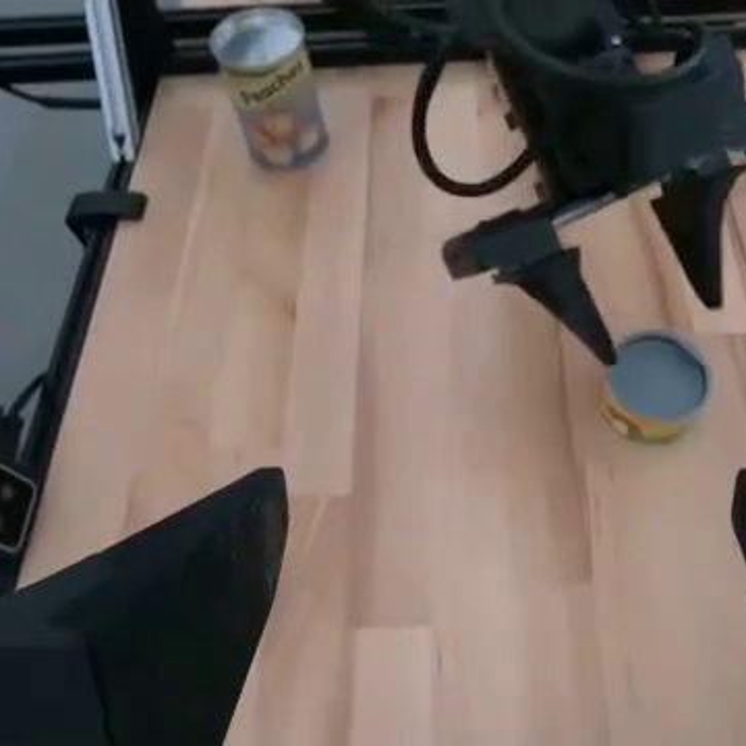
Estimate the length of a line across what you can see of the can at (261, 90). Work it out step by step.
True size ≈ 6.3 cm
Edges: (230, 98), (313, 79)
Size in the image = sqrt((313 - 230)^2 + (98 - 79)^2) = 85 px
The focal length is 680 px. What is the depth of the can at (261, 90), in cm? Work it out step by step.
Distance = focal length * true size / size in the image = 680 * 6.3 / 85 = 50.4 cm
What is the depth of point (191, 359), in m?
0.47
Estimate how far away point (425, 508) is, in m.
0.41
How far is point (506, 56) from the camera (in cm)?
32.7
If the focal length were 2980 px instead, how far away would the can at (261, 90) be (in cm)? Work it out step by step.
Distance = focal length * true size / size in the image = 2980 * 6.3 / 85 = 220.9 cm
